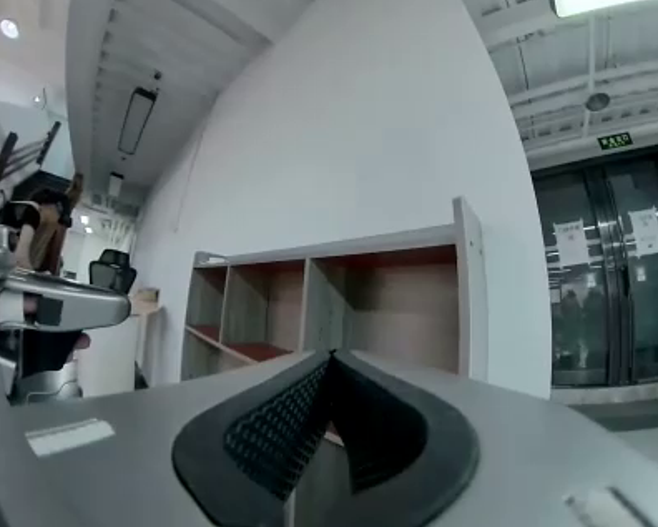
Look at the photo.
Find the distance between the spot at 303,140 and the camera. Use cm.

approx. 73.3 cm

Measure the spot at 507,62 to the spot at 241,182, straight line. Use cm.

approx. 203.8 cm

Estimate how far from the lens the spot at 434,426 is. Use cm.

approx. 6.0 cm

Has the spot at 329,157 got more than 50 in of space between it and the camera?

no

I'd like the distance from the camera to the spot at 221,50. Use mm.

approx. 1417 mm

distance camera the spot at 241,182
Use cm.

approx. 98.2 cm

